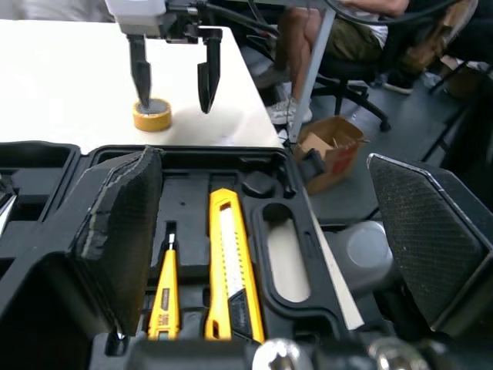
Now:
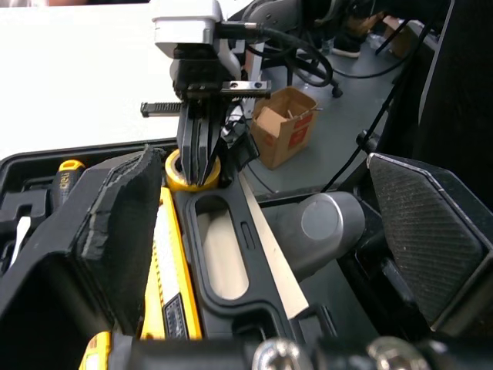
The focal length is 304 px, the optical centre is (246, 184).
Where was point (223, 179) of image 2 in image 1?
[288, 191]
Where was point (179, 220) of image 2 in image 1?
[246, 223]
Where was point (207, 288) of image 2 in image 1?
[271, 289]
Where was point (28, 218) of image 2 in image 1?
hidden
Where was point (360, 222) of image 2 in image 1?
hidden
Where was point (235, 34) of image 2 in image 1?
moved
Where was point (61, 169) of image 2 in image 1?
hidden
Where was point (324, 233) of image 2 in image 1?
[372, 261]
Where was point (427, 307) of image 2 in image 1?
on the gripper
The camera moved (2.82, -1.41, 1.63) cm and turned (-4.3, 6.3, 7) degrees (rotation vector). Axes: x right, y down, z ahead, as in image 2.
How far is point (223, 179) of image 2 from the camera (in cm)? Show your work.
In image 1: (288, 191)
Lens distortion: small
With the camera's turn undone = (288, 191) rotated by (4.3, -6.3, -7) degrees = (254, 165)
Shift in x = 254 − 223 = 31 px
Pixels from centre = 254 − 246 = 8 px
Depth = (focal length × move right − pixels from centre × move ahead) / shift = (304 × 2.82 − 8 × 1.63) / 31 = (857.28 − 13.04) / 31 = 844.24 / 31 = 27.2 cm
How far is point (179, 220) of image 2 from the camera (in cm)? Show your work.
In image 1: (246, 223)
Lens distortion: small
With the camera's turn undone = (246, 223) rotated by (4.3, -6.3, -7) degrees = (216, 202)
Shift in x = 216 − 179 = 37 px
Pixels from centre = 216 − 246 = -30 px
Depth = (focal length × move right − pixels from centre × move ahead) / shift = (304 × 2.82 − (-30) × 1.63) / 37 = (857.28 − (-48.9)) / 37 = 906.18 / 37 = 24.5 cm
